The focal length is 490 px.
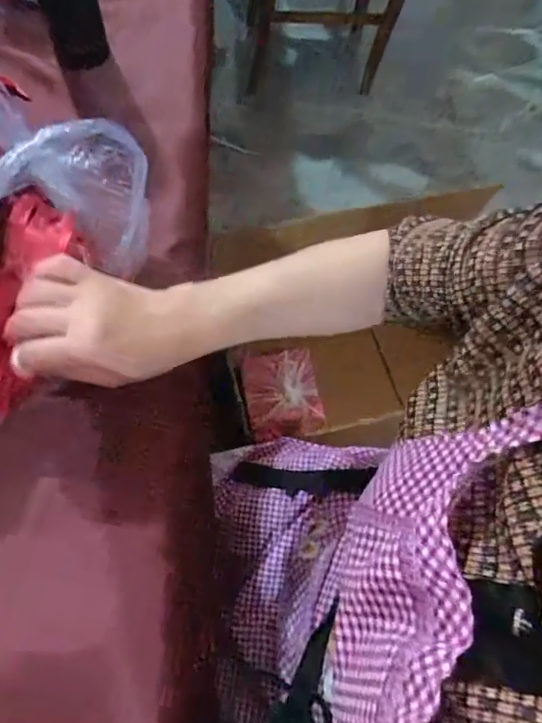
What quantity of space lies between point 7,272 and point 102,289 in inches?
3.96

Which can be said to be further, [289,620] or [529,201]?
[529,201]

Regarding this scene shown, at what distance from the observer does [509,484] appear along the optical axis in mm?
245

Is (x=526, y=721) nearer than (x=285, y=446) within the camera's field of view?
Yes

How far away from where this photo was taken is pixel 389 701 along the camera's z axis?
0.232 metres

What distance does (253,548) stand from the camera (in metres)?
0.560

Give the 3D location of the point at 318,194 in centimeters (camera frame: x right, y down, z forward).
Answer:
(14.3, -53.8, 151.2)

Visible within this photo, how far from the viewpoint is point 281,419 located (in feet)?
3.017

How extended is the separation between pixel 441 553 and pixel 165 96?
699 mm

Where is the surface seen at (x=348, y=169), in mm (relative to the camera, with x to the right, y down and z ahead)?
(227, -584, 1436)

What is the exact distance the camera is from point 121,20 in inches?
22.57

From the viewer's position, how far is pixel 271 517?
56.4 centimetres

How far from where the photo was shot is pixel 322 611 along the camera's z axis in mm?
430

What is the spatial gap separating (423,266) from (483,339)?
3.34 inches

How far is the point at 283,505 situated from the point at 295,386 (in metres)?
0.396

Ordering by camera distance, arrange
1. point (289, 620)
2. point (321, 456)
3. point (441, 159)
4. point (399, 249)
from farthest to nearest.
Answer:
point (441, 159) > point (321, 456) > point (289, 620) > point (399, 249)

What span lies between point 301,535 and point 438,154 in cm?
141.9

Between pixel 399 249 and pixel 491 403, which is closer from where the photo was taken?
pixel 491 403

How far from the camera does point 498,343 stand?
29.2 centimetres

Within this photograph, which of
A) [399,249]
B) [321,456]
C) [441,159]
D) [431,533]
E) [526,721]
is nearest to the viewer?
[526,721]

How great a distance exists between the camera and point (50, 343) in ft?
1.005

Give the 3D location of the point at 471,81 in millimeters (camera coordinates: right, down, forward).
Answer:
(660, -942, 1596)

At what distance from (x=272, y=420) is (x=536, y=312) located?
67.3cm
